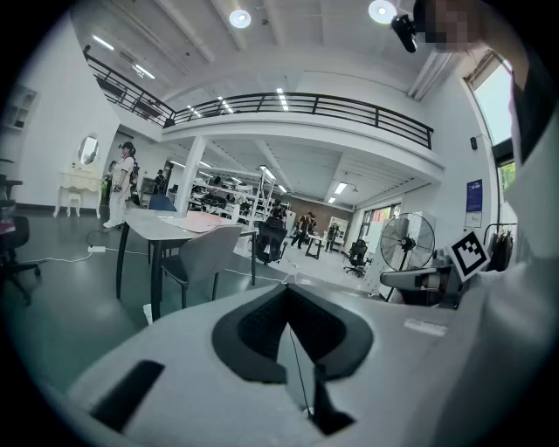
Seen from the camera, the surface at (349, 224) lies at a depth of 4.60 meters.
In camera coordinates, the surface at (214, 114) has a depth of 2.89 meters.
Measured from the camera, the surface at (264, 145) is 3.04 meters away.
Relative to the camera, the surface at (279, 155) sits at a depth of 3.65 meters.
Measured from the camera, the surface at (360, 192) is 4.29 meters away.
From the viewpoint of this photo, the surface at (352, 151) is 1.98 meters away.
In the real scene, the surface at (349, 224) and the surface at (279, 155) are separated by 3.43 meters, point to point.
The camera sees the surface at (339, 103) at a depth of 2.08 meters.
